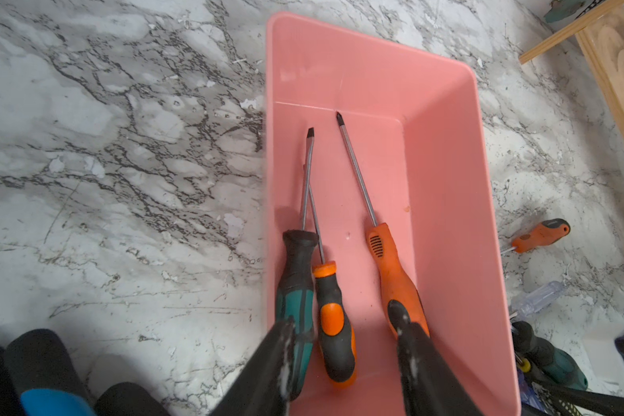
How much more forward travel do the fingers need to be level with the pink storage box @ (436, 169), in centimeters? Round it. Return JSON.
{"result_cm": 15}
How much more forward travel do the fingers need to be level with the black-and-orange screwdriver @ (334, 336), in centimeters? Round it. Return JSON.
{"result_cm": 6}
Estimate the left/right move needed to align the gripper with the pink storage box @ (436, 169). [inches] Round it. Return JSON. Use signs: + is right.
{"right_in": 3}
